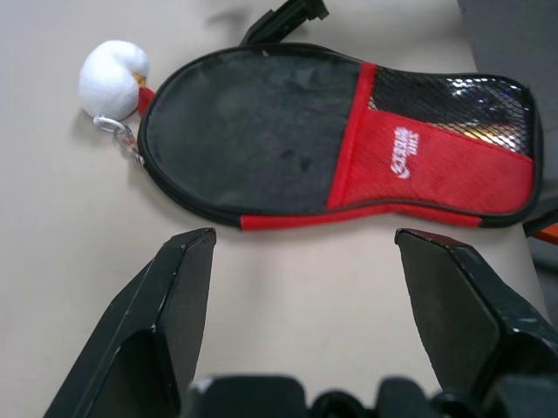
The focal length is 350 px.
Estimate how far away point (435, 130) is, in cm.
23.1
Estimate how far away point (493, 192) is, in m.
0.211
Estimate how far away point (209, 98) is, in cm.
26.2
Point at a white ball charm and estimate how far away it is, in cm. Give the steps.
Pixel: (115, 70)
Endpoints: (101, 114), (123, 41)
Apparent size = √((123 − 101)² + (114 − 41)²) = 76 px
True size ≈ 5.6 cm
Depth = focal length × true size / apparent size = 350 × 5.6 / 76 = 25.8 cm
